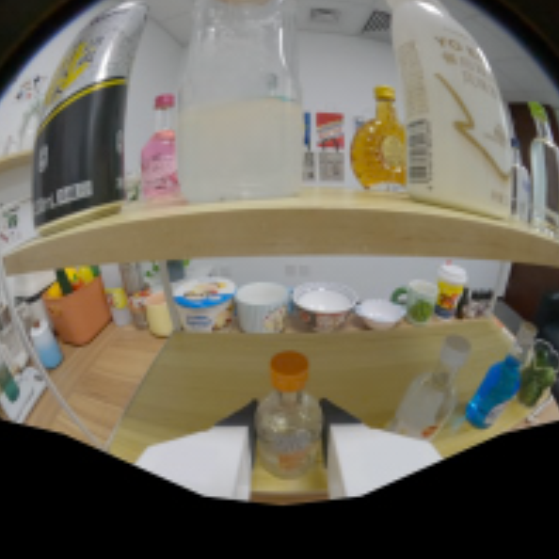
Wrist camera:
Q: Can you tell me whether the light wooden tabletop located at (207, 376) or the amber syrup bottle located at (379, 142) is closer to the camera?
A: amber syrup bottle
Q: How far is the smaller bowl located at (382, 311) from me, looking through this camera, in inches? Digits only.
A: 22.8
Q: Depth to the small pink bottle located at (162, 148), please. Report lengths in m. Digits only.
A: 0.162
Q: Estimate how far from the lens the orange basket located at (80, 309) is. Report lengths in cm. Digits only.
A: 45.7
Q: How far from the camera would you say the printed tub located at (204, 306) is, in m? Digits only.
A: 0.486
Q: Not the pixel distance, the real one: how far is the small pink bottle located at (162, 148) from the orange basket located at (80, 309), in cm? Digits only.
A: 52.8
